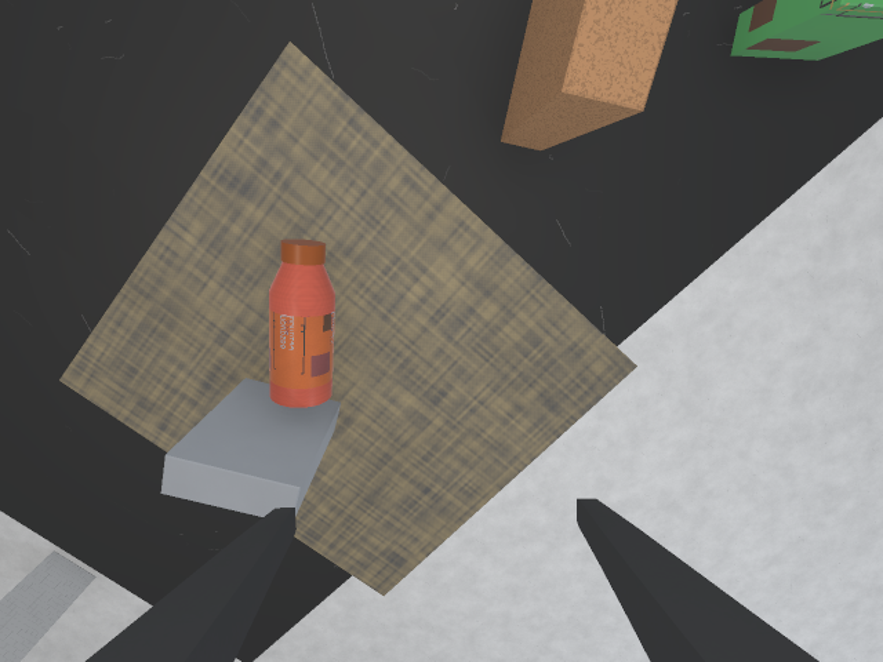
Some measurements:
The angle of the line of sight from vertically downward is 18 deg.
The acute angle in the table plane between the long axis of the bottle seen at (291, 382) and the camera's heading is 5 deg.
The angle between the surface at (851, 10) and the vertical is 2 deg.
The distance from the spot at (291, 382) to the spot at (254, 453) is 54 mm.
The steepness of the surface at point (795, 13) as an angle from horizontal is 90 deg.
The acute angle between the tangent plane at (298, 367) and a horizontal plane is 11 deg.
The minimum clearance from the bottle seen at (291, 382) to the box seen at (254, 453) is 7 mm.
